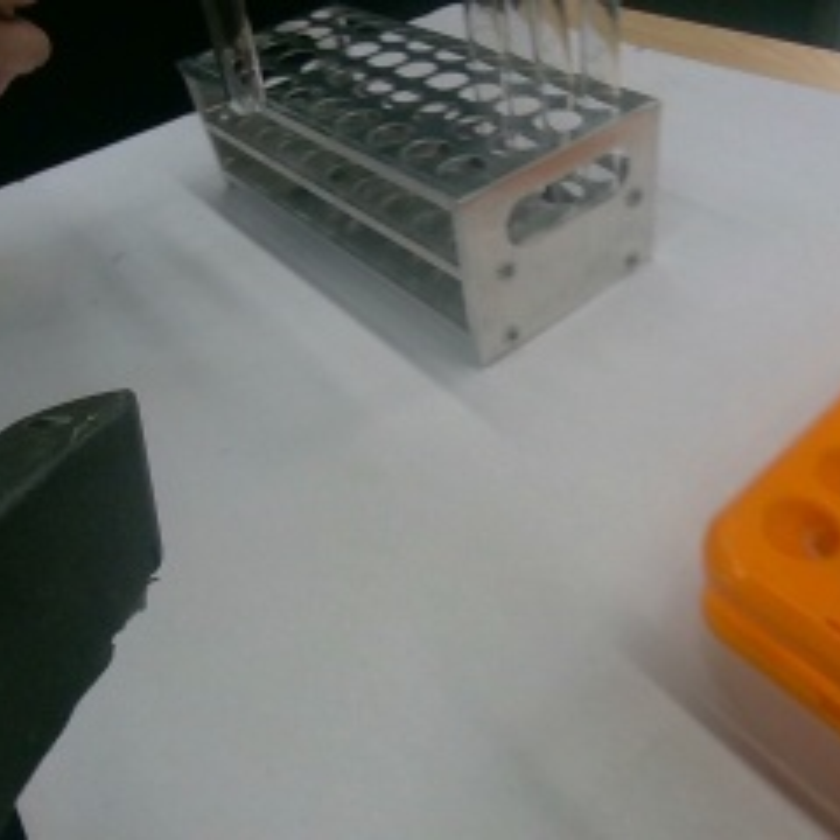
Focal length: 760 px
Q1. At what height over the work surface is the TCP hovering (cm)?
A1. 11.6 cm

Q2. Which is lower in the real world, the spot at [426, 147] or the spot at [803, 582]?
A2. the spot at [803, 582]

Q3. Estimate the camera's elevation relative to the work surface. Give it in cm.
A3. 20.1 cm

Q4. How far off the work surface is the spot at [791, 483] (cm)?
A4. 5.0 cm

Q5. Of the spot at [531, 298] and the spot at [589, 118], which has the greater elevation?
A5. the spot at [589, 118]

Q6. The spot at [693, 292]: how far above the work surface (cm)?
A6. 0.0 cm

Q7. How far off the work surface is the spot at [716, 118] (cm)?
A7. 0.0 cm

